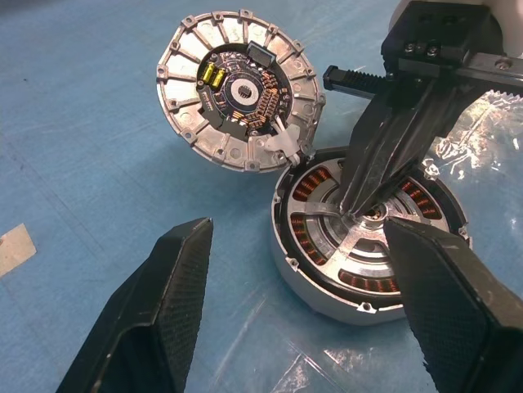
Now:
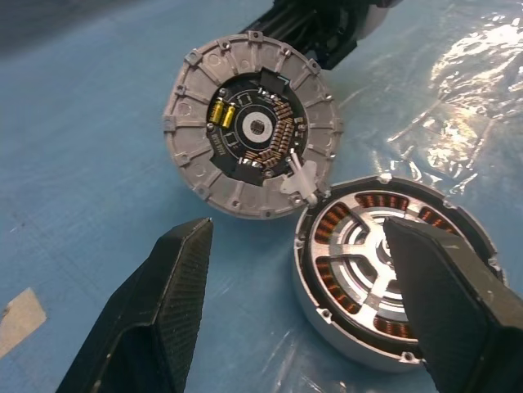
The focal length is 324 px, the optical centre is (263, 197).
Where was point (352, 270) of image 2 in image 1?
[325, 227]
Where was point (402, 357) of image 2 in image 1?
[360, 306]
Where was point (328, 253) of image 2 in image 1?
[304, 210]
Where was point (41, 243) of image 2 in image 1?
[37, 185]
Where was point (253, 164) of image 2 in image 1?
[240, 123]
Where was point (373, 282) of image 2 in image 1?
[342, 239]
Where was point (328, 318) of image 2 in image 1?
[295, 266]
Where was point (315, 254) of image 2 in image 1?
[290, 209]
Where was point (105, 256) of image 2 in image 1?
[95, 202]
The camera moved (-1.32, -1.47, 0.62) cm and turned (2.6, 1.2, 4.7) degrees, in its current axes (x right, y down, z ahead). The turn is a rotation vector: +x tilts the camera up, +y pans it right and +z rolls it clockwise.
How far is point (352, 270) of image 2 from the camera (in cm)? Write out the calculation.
Same point in image 1: (325, 227)
Lens distortion: small
With the camera's turn undone = (325, 227) rotated by (-2.6, -1.2, -4.7) degrees = (321, 237)
Shift in y = 237 - 270 = -33 px
Pixels from centre = 237 - 197 = 40 px
Depth = (focal length * move down - pixels from centre * move ahead) / shift = (324 * (-1.47) - 40 * 0.62) / (-33) = (-476.28 - 24.8) / (-33) = -501.08 / (-33) = 15.2 cm
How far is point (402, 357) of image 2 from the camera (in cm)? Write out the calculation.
Same point in image 1: (360, 306)
Lens distortion: small
With the camera's turn undone = (360, 306) rotated by (-2.6, -1.2, -4.7) degrees = (363, 314)
Shift in y = 314 - 357 = -43 px
Pixels from centre = 314 - 197 = 117 px
Depth = (focal length * move down - pixels from centre * move ahead) / shift = (324 * (-1.47) - 117 * 0.62) / (-43) = (-476.28 - 72.54) / (-43) = -548.82 / (-43) = 12.8 cm
